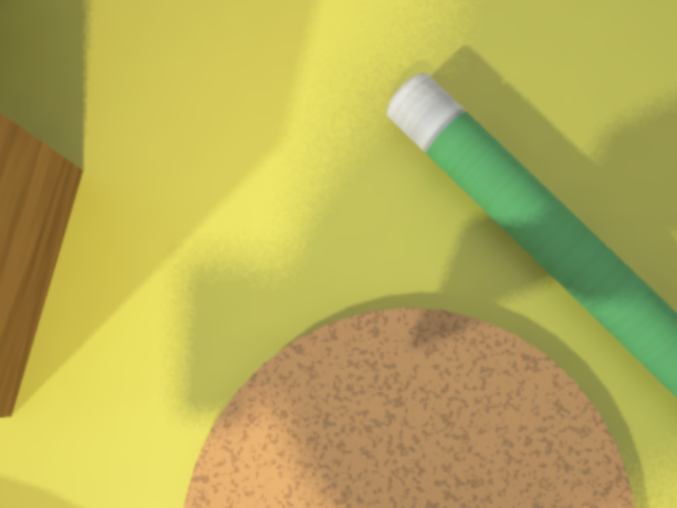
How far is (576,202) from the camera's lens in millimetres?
164

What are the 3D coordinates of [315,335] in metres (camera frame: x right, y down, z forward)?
(-0.005, 0.019, 0.159)

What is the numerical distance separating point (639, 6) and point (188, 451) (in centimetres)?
16.1

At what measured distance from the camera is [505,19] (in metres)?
0.175

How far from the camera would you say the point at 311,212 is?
169mm

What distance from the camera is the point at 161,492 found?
0.521 feet

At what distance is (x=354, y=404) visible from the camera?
0.509ft

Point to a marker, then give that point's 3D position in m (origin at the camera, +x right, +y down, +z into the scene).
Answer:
[613, 294], at (0.062, 0.009, 0.146)

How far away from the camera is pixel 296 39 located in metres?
0.178

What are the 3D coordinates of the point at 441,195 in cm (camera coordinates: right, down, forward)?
(2.6, -1.5, 16.7)

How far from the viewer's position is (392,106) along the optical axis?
0.161 meters

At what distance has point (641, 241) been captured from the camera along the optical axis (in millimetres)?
161

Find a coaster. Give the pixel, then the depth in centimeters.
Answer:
(410, 478), 15.1 centimeters
